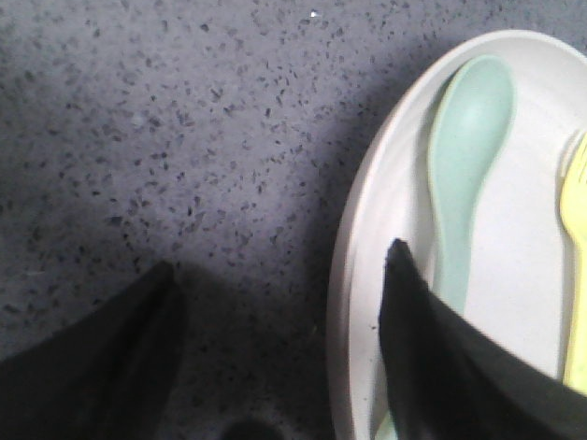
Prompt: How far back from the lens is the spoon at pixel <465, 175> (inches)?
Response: 7.0

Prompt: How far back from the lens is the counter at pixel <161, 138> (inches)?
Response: 5.3

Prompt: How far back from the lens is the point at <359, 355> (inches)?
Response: 6.2

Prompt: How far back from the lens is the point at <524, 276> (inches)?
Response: 8.5

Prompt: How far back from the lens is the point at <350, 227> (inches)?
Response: 5.3

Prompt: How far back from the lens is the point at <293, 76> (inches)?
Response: 6.3

